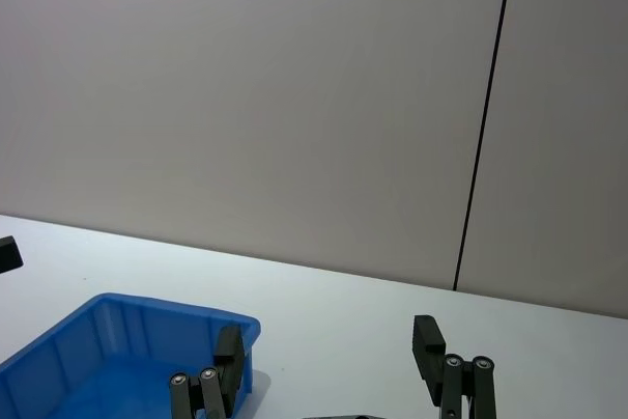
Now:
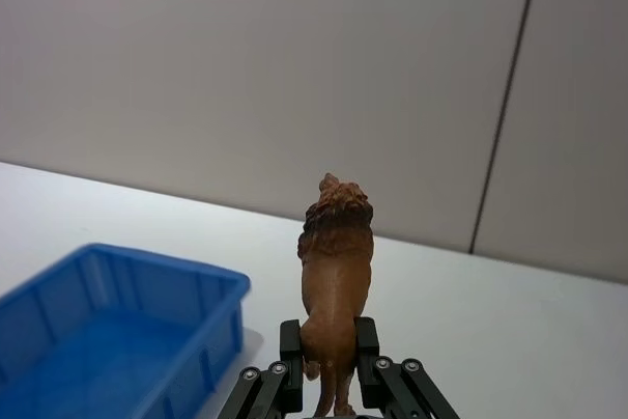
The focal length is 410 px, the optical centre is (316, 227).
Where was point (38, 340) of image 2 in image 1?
[55, 391]
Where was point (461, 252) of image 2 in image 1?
[445, 289]
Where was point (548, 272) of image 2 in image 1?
[525, 304]
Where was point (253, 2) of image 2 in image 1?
[249, 68]
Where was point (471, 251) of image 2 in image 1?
[454, 288]
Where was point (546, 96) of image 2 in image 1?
[512, 149]
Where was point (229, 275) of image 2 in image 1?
[239, 319]
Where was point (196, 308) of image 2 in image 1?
[206, 352]
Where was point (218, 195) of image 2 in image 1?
[212, 242]
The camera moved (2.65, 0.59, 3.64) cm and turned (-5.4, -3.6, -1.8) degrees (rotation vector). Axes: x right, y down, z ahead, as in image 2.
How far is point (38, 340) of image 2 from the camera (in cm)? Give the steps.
Same point in image 1: (55, 391)
Lens distortion: small
Corrected for the turn = (55, 391) rotated by (5.4, 3.6, 1.8) degrees = (93, 335)
Disparity in x = 93 - 38 = 55 px
Pixels from centre = 93 - 316 = -223 px
Depth = (focal length · move right - pixels from centre · move ahead) / disparity = (410 · 2.65 - (-223) · 3.64) / 55 = (1086.5 - (-811.72)) / 55 = 1898.22 / 55 = 34.5 cm
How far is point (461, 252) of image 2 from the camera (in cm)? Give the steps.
Same point in image 1: (445, 289)
Lens distortion: small
Corrected for the turn = (445, 289) rotated by (5.4, 3.6, 1.8) degrees = (471, 255)
Disparity in x = 471 - 461 = 10 px
Pixels from centre = 471 - 316 = 155 px
Depth = (focal length · move right - pixels from centre · move ahead) / disparity = (410 · 2.65 - 155 · 3.64) / 10 = (1086.5 - 564.2) / 10 = 522.3 / 10 = 52.2 cm
